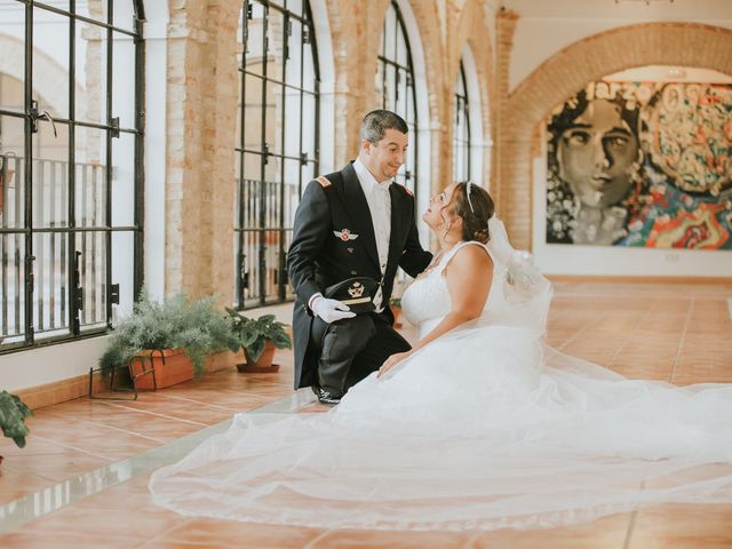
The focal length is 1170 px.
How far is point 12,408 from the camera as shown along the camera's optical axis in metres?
4.79

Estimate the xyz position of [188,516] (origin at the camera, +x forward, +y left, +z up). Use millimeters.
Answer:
(3975, 604, -821)

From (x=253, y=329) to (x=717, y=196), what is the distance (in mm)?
14746

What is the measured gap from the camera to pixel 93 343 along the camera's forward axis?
23.9 feet

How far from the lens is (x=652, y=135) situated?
21.2 meters

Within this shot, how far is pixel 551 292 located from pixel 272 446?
2.15 metres

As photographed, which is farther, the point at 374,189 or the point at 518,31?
the point at 518,31

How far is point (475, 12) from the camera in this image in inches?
708

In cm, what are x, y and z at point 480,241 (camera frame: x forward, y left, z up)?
(570, -56, 16)

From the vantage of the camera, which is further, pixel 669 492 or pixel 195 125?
pixel 195 125

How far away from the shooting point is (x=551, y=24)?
20.3m

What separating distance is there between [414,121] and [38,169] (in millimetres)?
9023

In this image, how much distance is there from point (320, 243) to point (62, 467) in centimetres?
187

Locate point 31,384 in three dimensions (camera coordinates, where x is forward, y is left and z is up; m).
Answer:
(6.64, 1.90, -0.63)

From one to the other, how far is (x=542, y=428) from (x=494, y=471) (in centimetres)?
69

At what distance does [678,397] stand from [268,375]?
338 cm

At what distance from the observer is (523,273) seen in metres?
6.25

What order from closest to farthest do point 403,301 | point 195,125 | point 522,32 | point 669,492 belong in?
point 669,492, point 403,301, point 195,125, point 522,32

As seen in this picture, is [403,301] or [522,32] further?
[522,32]

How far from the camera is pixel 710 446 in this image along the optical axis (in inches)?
193

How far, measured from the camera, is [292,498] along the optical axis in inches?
164

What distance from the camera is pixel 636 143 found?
69.5 ft

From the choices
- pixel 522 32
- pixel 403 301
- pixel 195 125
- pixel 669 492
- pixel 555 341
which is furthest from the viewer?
pixel 522 32
